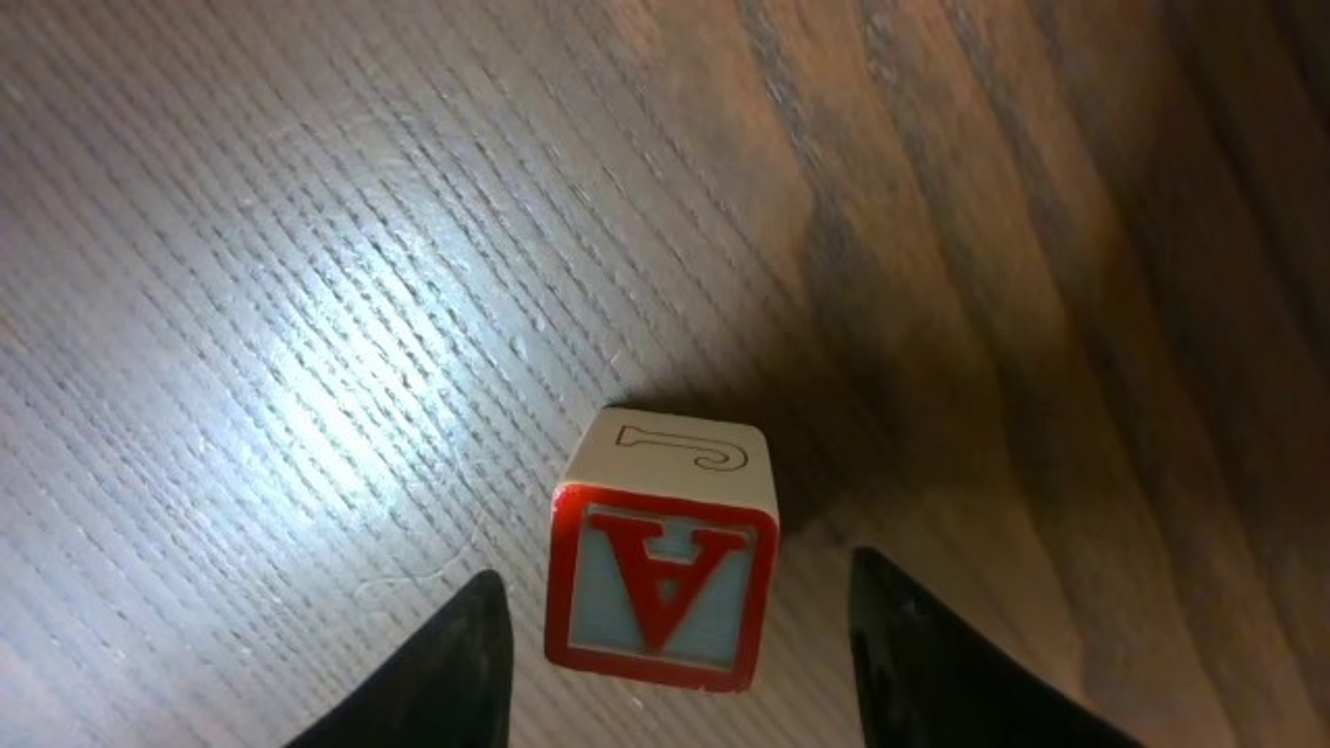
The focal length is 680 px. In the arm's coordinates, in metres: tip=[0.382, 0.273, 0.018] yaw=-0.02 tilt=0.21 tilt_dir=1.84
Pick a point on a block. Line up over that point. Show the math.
Block: pixel (668, 520)
Spot straight below the gripper: (656, 617)
Gap right in the image ≈ 0.002 m
Gap up in the image ≈ 0.017 m
Image right, in the arm's axes = (cos(yaw), sin(yaw)) = (cos(-0.02), sin(-0.02)) = (1.000, -0.020)
Image up, in the arm's axes = (-sin(yaw), cos(yaw)) = (0.020, 1.000)
Move = gap right · image right + gap up · image up = 0.002 · (1.000, -0.020) + 0.017 · (0.020, 1.000) = (0.002, 0.017) m
New position = tip + move = (0.382, 0.273) + (0.002, 0.017) = (0.384, 0.290) m
Length of the move = √(0.002² + 0.017²) = 0.017 m
Lined up to begin with (within 0.02 m)? 0.017 < 0.02, so yes
